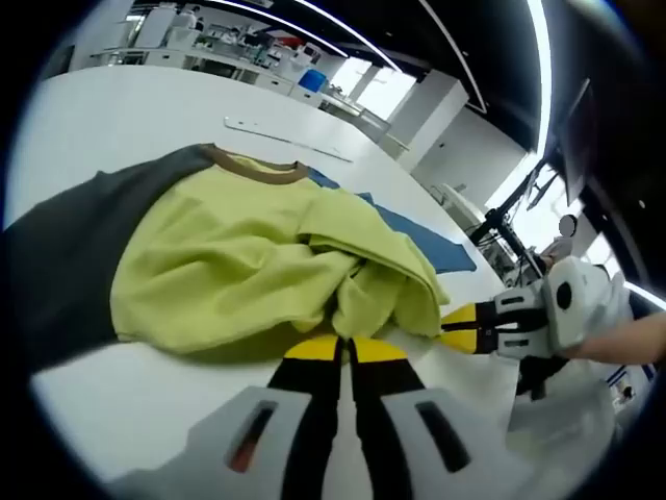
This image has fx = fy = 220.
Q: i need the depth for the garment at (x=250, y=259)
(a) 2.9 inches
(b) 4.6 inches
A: b
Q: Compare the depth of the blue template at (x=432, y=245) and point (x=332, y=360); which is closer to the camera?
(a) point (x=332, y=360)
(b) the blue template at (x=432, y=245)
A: a
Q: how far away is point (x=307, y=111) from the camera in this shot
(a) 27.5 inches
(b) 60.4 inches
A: a
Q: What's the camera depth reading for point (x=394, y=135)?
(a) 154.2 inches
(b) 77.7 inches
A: a
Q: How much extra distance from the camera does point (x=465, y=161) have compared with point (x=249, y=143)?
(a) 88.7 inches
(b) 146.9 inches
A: b
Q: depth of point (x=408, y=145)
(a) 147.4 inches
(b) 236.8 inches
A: a
